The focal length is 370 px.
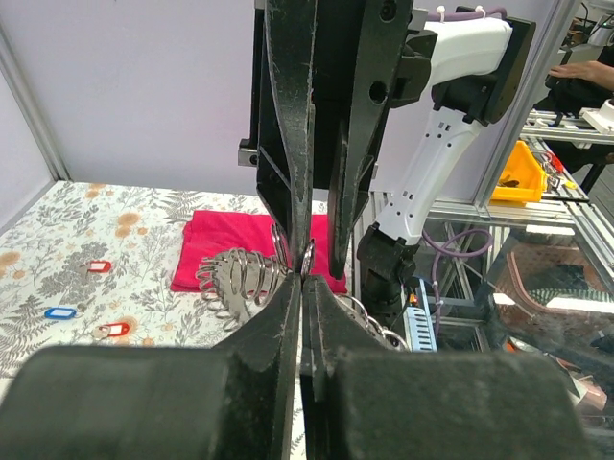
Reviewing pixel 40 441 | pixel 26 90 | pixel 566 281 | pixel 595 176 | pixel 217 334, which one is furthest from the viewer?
pixel 595 176

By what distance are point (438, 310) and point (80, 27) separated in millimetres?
856

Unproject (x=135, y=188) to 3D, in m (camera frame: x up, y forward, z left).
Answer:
(0.110, 0.876, 0.410)

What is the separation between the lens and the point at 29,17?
703 mm

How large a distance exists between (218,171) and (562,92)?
4.197ft

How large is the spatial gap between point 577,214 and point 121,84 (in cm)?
107.3

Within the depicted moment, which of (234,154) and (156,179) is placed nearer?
(234,154)

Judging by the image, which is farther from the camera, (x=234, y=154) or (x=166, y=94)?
(x=234, y=154)

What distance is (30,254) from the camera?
70.6cm

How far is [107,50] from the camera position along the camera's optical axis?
0.731m

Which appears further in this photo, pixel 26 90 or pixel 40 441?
pixel 26 90

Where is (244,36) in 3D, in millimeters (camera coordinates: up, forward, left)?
(374, 698, 123)

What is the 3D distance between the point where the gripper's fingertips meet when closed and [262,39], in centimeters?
11.5

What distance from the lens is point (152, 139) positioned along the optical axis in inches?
33.59

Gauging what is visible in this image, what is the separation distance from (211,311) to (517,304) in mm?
549

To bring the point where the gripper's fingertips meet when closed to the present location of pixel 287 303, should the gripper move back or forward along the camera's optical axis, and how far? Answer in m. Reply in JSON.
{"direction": "back", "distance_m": 0.043}

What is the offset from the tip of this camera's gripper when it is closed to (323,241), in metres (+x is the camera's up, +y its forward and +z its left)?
(0.006, 0.599, -0.033)

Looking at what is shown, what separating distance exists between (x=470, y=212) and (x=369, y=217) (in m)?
0.243

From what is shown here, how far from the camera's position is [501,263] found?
756 mm

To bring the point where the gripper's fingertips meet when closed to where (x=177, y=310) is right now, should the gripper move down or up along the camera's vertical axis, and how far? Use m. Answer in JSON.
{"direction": "down", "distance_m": 0.109}

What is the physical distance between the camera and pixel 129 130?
33.18 inches

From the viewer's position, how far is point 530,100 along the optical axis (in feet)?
2.321

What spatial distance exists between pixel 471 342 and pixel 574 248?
15.31 inches

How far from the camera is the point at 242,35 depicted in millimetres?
698

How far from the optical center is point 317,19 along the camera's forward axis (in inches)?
6.07

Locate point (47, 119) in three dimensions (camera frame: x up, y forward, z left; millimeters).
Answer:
(263, 838, 595)

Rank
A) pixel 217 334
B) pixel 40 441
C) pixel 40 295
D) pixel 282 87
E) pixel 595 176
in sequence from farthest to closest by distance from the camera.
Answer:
pixel 595 176
pixel 40 295
pixel 217 334
pixel 282 87
pixel 40 441
